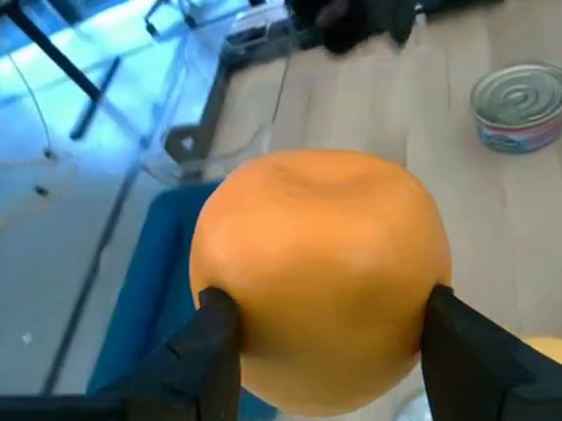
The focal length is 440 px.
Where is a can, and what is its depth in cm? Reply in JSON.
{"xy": [519, 98], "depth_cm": 41.3}
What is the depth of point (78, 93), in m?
3.233
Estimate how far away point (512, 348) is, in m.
0.074
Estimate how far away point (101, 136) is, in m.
2.750
